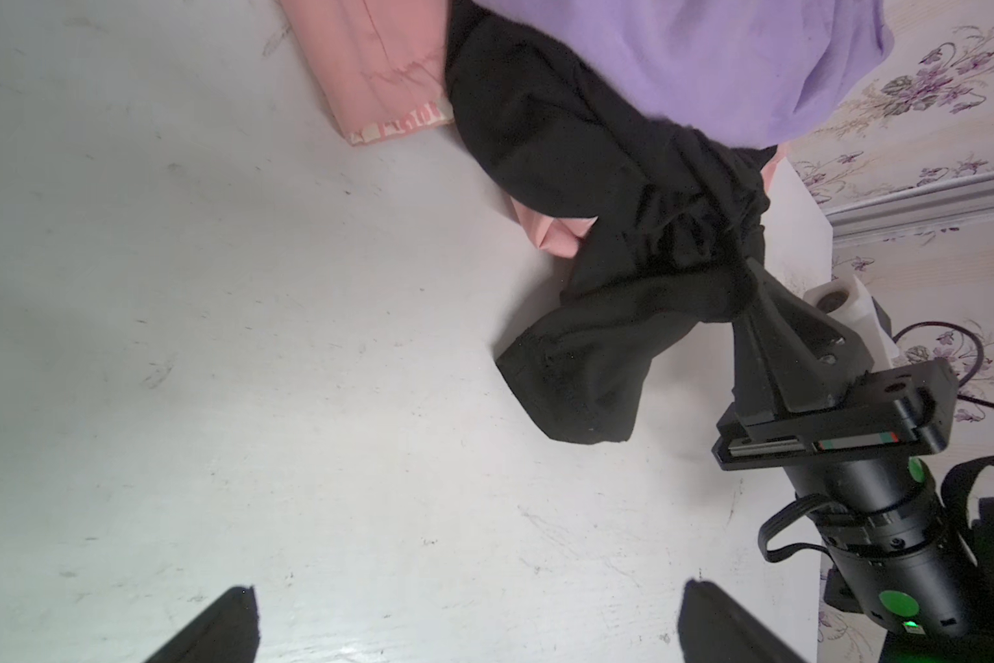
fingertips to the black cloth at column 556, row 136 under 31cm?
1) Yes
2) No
1
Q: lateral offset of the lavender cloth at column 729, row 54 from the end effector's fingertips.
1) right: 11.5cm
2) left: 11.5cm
1
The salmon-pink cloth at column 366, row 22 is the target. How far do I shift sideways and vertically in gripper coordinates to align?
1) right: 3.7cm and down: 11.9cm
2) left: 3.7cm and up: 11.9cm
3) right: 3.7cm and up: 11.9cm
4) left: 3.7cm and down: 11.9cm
2
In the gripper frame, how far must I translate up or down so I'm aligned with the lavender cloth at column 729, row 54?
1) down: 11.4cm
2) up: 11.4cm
2
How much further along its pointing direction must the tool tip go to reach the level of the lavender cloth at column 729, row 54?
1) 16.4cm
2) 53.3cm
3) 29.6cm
1
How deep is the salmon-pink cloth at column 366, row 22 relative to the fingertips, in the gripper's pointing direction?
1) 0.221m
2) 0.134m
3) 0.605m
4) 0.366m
2
